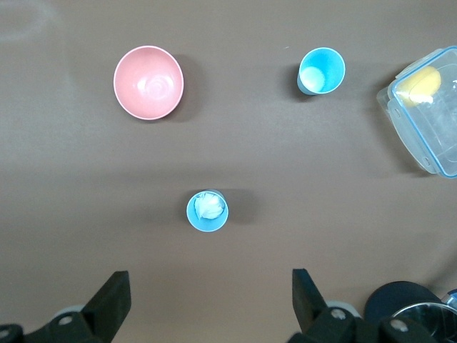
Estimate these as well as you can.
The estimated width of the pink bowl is 13.2 centimetres.
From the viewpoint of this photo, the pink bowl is 55.5 centimetres away.
